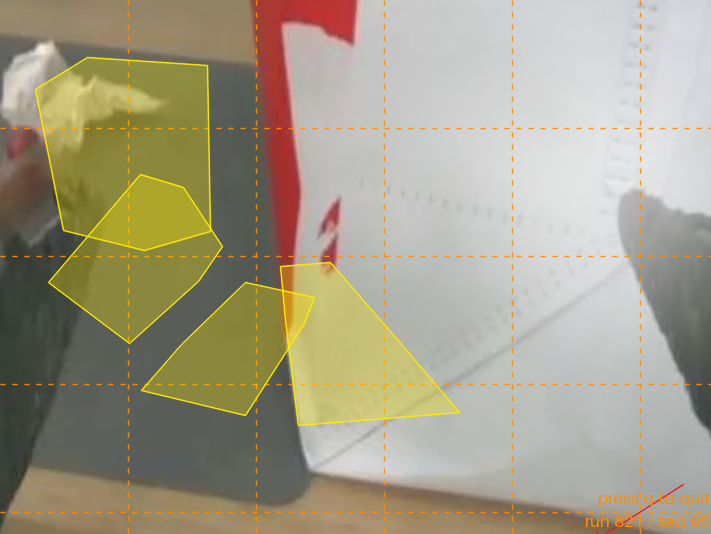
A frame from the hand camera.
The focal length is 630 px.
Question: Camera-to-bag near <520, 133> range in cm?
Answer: The camera depth at the bag near <520, 133> is 20.4 centimetres.

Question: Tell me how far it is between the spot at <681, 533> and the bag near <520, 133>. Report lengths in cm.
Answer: The distance separating the spot at <681, 533> and the bag near <520, 133> is roughly 13.3 centimetres.

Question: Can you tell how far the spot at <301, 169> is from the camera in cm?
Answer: The spot at <301, 169> appears at a camera distance of 23.7 centimetres.

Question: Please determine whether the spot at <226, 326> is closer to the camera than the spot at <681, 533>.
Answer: no

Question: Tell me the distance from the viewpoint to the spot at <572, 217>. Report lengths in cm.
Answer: The camera sees the spot at <572, 217> at a depth of 20.9 centimetres.

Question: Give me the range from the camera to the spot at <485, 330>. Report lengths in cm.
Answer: The estimated depth of the spot at <485, 330> from the camera is 22.6 centimetres.

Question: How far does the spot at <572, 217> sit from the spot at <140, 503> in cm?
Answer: The direct distance between the spot at <140, 503> and the spot at <572, 217> works out to 17.7 centimetres.

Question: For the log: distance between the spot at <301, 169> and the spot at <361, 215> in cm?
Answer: The 3D distance between the spot at <301, 169> and the spot at <361, 215> comes to 3.0 centimetres.

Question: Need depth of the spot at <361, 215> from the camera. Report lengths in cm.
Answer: The estimated depth of the spot at <361, 215> from the camera is 22.3 centimetres.

